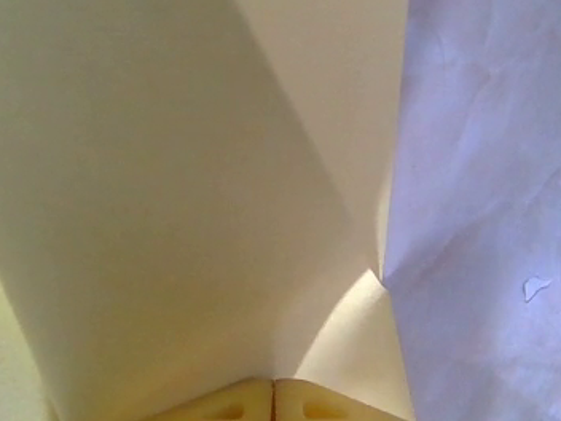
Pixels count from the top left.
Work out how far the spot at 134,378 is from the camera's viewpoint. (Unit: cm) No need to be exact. 7 cm
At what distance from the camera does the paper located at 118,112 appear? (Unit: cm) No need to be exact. 6 cm
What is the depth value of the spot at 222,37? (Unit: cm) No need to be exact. 7 cm
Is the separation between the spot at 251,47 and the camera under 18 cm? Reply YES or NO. YES
